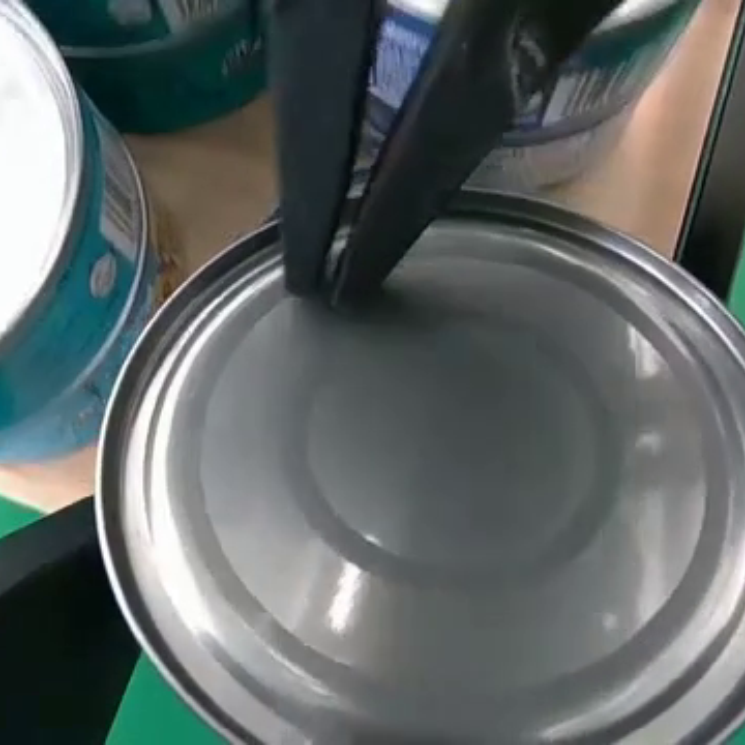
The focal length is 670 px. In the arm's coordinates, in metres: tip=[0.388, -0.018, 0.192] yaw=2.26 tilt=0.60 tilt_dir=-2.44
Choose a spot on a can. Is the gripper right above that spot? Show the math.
Can: pixel (460, 505)
Where the gripper would land: (438, 496)
Gap right in the image: about 0.000 m
Gap up in the image: about -0.004 m
Image right, in the arm's axes = (cos(yaw), sin(yaw)) = (cos(2.26), sin(2.26)) = (-0.636, 0.772)
Image up, in the arm's axes = (-sin(yaw), cos(yaw)) = (-0.772, -0.636)
Move = gap right * image right + gap up * image up = 0.000 * (-0.636, 0.772) + (-0.004) * (-0.772, -0.636) = (0.003, 0.003) m
New position = tip + move = (0.388, -0.018) + (0.003, 0.003) = (0.391, -0.015) m
Distance to move = sqrt(0.003^2 + 0.003^2) = 0.004 m
Lined up (within 0.02 m)? 0.004 < 0.02, so yes
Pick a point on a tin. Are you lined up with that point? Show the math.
Tin: pixel (561, 137)
Where the gripper would land: (438, 496)
Gap right in the image: about 0.029 m
Gap up in the image: about 0.076 m
Image right, in the arm's axes = (cos(yaw), sin(yaw)) = (cos(2.26), sin(2.26)) = (-0.636, 0.772)
Image up, in the arm's axes = (-sin(yaw), cos(yaw)) = (-0.772, -0.636)
Move = gap right * image right + gap up * image up = 0.029 * (-0.636, 0.772) + 0.076 * (-0.772, -0.636) = (-0.077, -0.026) m
New position = tip + move = (0.388, -0.018) + (-0.077, -0.026) = (0.311, -0.044) m
Distance to move = sqrt((-0.077)^2 + (-0.026)^2) = 0.081 m
Lined up (within 0.02 m)? 0.081 >= 0.02, so no
